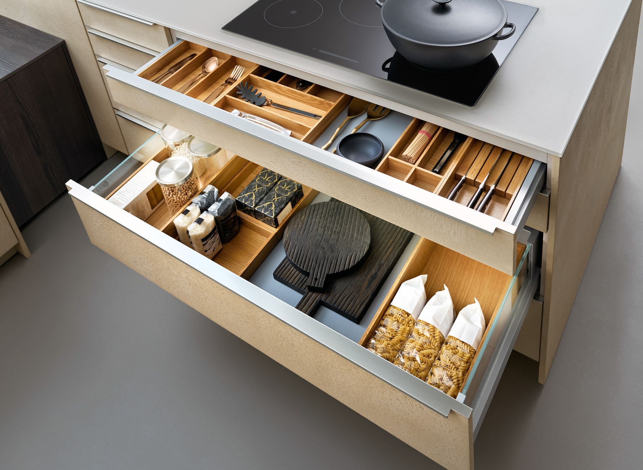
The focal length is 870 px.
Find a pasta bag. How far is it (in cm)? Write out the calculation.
Location: (458, 350)
Opposite edges: (442, 390), (478, 301)
Size in the image = sqrt((478 - 442)^2 + (390 - 301)^2) = 96 px
Actual size ≈ 22.9 cm
Distance from the camera = focal length * actual size / size in the image = 870 * 22.9 / 96 = 207.5 cm
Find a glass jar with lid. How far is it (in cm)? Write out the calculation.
Location: (176, 182)
Opposite edges: (175, 156), (178, 212)
Size in the image = sqrt((178 - 175)^2 + (212 - 156)^2) = 56 px
Actual size ≈ 15.5 cm
Distance from the camera = focal length * actual size / size in the image = 870 * 15.5 / 56 = 240.8 cm
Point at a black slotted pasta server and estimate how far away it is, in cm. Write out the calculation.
Location: (264, 100)
Opposite edges: (236, 88), (320, 118)
Size in the image = sqrt((320 - 236)^2 + (118 - 88)^2) = 89 px
Actual size ≈ 23.2 cm
Distance from the camera = focal length * actual size / size in the image = 870 * 23.2 / 89 = 226.8 cm
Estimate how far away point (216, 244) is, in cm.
241.4
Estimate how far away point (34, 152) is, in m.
3.036
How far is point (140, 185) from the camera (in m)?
2.428
